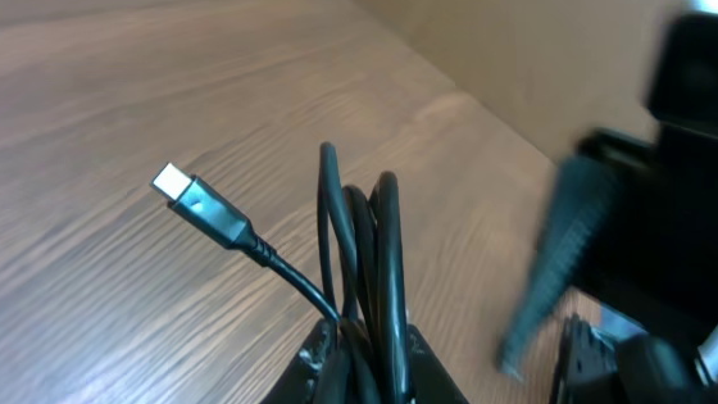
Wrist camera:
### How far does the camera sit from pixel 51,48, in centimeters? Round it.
~48 centimeters

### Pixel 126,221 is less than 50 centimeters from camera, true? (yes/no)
yes

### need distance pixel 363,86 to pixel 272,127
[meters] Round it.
~0.23 meters

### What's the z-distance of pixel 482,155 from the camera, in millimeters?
~764 millimeters

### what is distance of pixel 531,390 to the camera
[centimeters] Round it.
~48 centimeters

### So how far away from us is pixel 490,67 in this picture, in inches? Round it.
~34 inches

